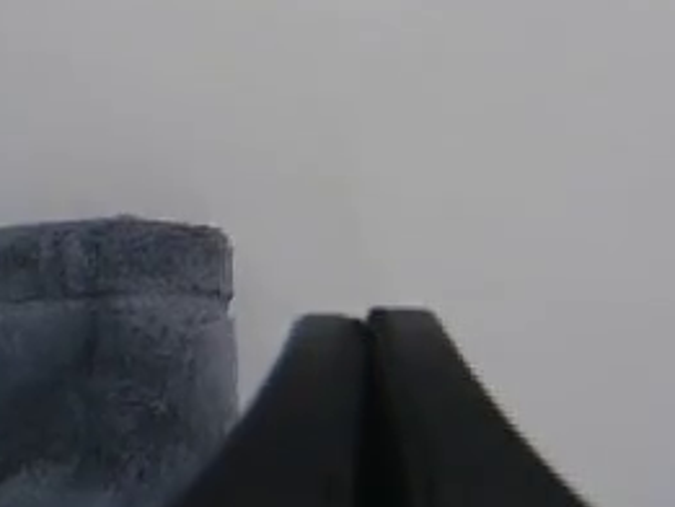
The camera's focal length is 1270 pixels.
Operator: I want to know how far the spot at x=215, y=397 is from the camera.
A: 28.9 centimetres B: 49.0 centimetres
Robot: A
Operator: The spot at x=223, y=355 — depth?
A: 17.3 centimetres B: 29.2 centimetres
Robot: B
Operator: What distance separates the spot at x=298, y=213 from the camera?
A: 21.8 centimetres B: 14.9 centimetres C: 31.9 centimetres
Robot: C
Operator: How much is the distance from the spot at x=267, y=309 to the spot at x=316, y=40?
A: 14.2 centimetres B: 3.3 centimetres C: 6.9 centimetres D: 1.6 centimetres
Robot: C
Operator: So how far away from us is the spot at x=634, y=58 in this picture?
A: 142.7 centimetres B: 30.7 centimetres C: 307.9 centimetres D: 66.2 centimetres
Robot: B
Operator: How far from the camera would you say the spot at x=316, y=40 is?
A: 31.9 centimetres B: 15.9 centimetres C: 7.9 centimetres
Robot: A
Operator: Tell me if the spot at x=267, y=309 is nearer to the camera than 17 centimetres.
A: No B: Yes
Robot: A
